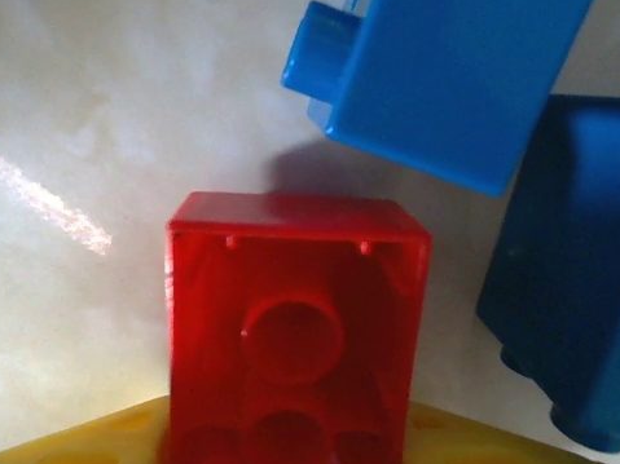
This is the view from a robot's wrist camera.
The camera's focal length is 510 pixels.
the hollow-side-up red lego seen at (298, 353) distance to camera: 6.4 centimetres.
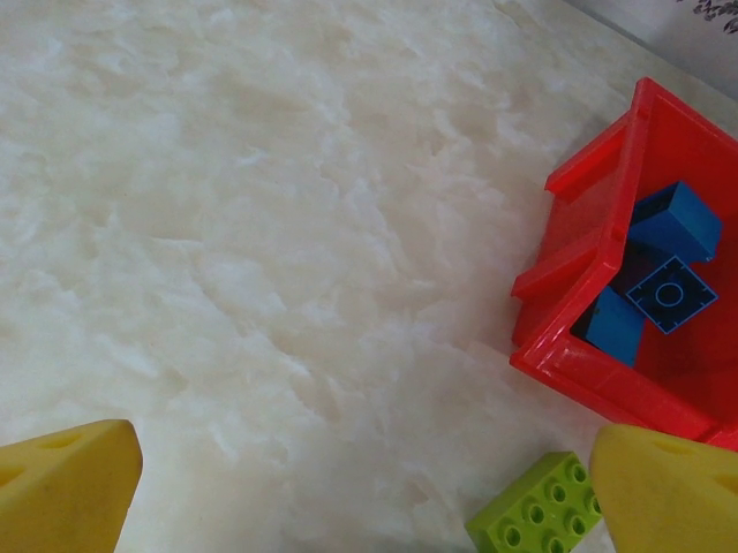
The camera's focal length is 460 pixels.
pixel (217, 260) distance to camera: 22.3 centimetres.
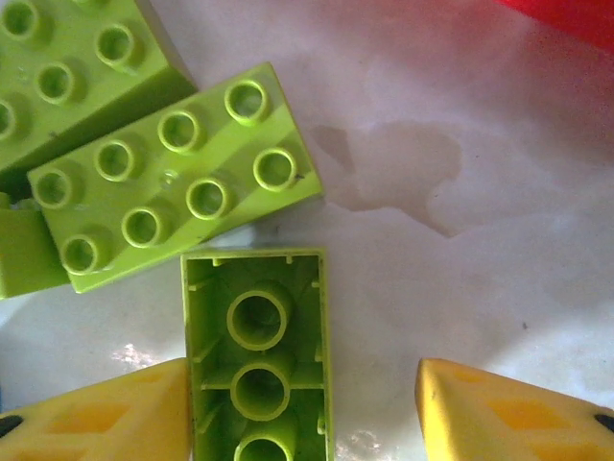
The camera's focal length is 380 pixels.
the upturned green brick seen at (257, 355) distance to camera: 9.1 centimetres.
